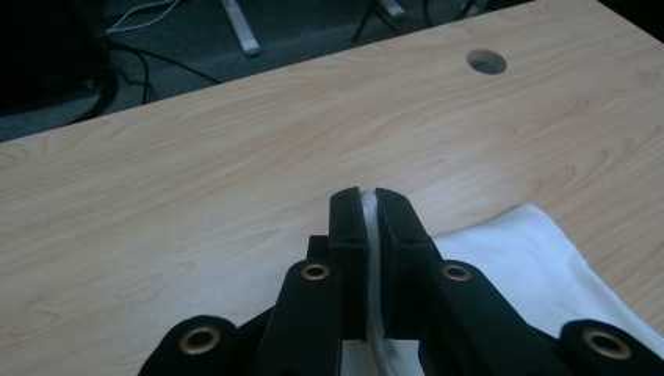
- camera range to point 295,199 (cm): 31
- depth of point 27,337 (cm): 24
- larger camera distance point 25,27 or point 627,290: point 25,27
- 3D distance between point 115,80 and point 295,199 (cm): 142
- point 433,54 vs point 417,27 nearer: point 433,54
